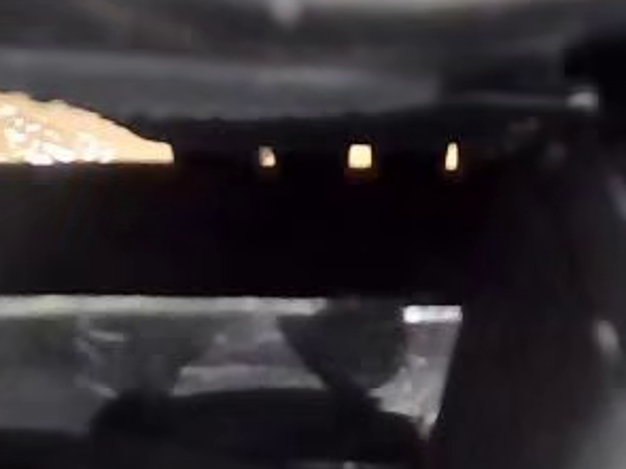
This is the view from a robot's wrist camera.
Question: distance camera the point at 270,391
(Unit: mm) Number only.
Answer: 101

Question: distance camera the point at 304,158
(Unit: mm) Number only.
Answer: 74

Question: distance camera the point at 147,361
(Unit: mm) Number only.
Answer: 97

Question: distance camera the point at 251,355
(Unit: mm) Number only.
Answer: 98

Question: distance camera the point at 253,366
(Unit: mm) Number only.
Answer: 99

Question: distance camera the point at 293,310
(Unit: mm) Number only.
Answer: 65

